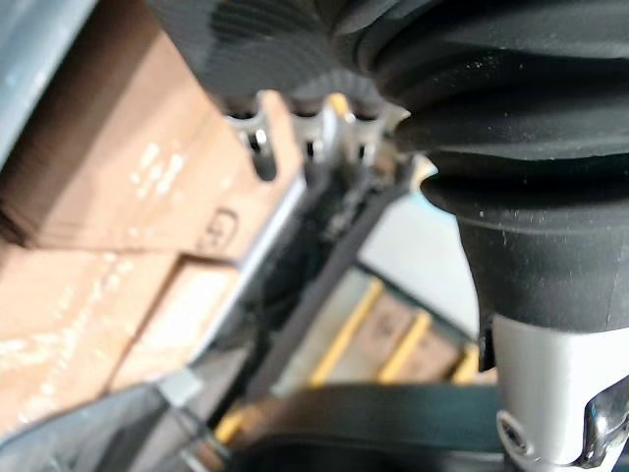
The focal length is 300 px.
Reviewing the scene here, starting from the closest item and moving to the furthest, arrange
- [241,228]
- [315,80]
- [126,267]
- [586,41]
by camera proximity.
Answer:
1. [586,41]
2. [315,80]
3. [126,267]
4. [241,228]

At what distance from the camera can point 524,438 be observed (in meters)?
0.121

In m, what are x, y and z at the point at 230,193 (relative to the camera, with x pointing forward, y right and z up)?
(0.401, -0.126, 0.072)

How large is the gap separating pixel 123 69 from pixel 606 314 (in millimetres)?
304

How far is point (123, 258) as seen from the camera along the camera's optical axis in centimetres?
31.8

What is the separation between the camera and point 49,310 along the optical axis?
0.924 ft

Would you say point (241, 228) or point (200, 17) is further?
point (241, 228)

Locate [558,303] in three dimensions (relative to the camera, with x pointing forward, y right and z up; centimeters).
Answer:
(8.5, 6.7, -1.6)

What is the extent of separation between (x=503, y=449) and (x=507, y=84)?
153mm

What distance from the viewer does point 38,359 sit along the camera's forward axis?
301 millimetres

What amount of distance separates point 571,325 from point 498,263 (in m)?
0.028

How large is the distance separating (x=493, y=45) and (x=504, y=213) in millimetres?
36

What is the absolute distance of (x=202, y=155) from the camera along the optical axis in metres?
0.326

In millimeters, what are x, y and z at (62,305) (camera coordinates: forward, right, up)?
(289, -255, -57)

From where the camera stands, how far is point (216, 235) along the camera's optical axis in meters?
0.426

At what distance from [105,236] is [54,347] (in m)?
0.140

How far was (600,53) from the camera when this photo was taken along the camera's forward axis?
0.055m

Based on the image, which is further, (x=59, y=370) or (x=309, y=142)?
(x=59, y=370)

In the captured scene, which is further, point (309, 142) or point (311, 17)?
point (309, 142)

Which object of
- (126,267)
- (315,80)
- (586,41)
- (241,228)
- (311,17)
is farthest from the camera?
(241,228)

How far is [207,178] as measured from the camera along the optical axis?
1.154 feet

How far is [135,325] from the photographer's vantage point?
0.396 meters

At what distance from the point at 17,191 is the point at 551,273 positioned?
0.332 metres
